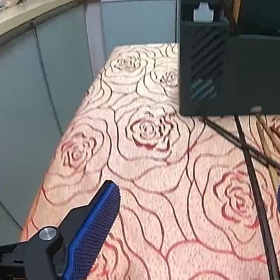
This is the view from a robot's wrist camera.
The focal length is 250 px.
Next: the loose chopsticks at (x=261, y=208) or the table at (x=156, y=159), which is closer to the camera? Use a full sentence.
In this photo, of the loose chopsticks at (x=261, y=208) and the table at (x=156, y=159), the one closer to the camera is the loose chopsticks.

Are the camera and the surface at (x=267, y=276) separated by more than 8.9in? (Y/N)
N.

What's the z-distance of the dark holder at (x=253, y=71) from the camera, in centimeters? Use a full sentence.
The range from the camera to the dark holder at (x=253, y=71) is 27.2cm.

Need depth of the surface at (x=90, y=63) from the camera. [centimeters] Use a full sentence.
The surface at (x=90, y=63) appears at a camera distance of 125.2cm.

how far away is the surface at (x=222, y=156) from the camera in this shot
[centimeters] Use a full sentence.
Relative to the camera, the surface at (x=222, y=156) sits at a depth of 26.2cm.

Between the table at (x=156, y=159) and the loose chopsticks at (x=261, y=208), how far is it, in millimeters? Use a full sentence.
The segment joining the loose chopsticks at (x=261, y=208) and the table at (x=156, y=159) has a length of 122mm.

